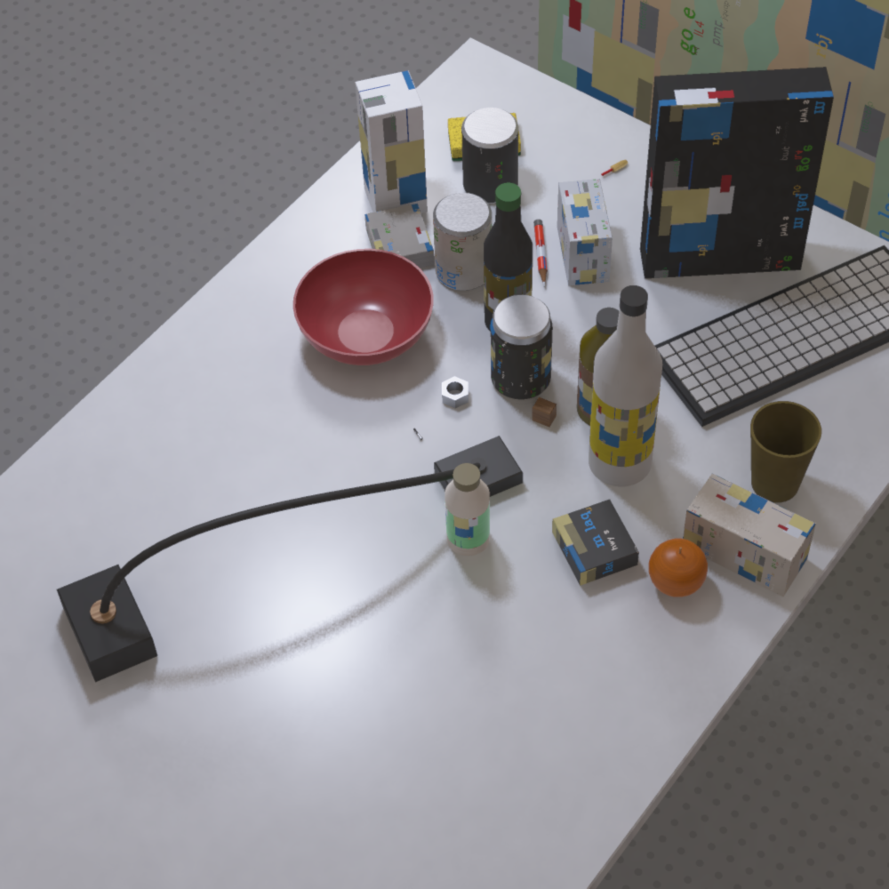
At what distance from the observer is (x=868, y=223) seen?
2.744 metres

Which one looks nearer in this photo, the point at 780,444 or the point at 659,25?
the point at 780,444

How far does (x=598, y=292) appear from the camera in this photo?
95.50 inches

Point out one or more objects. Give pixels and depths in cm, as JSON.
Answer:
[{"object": "bottle", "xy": [625, 396], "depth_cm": 210.6}, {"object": "can", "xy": [489, 151], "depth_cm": 244.0}]

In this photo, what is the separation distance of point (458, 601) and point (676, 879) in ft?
2.589

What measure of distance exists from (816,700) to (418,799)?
1.061 meters

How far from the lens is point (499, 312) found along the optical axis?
2252mm

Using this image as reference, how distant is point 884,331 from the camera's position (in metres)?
2.356

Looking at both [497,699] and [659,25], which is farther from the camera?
[659,25]

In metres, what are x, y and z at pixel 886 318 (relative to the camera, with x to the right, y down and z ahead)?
(0.552, -0.157, 2.366)

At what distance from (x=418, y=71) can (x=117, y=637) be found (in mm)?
1924

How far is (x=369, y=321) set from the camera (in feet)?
7.877

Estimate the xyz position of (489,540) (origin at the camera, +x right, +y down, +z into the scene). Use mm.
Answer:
(52, 111, 2202)

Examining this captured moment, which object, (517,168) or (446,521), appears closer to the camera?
(446,521)

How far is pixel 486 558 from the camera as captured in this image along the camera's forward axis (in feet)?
7.185

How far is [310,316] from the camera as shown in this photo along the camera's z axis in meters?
2.382

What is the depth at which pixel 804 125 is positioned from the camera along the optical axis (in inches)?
87.81

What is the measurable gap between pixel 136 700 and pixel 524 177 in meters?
0.907
